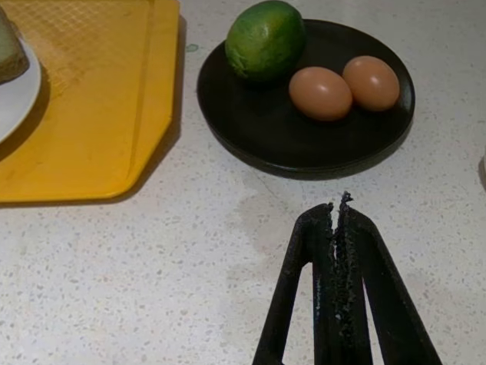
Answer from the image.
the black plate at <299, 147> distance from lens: 17.3 in.
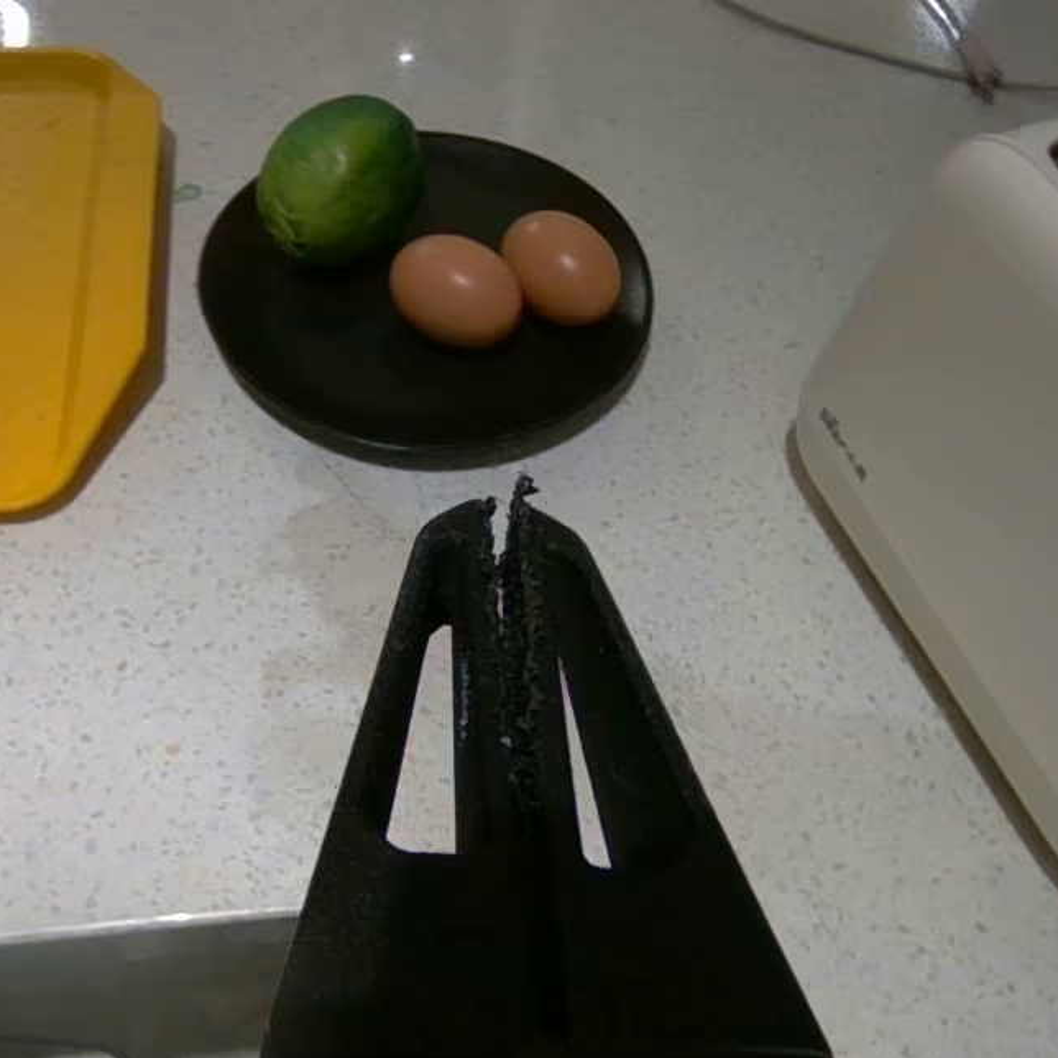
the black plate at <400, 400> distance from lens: 17.8 in.
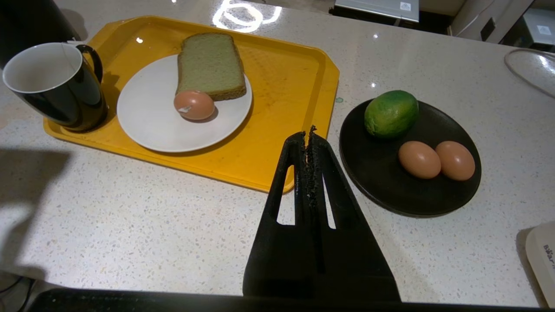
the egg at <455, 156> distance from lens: 14.5 in.
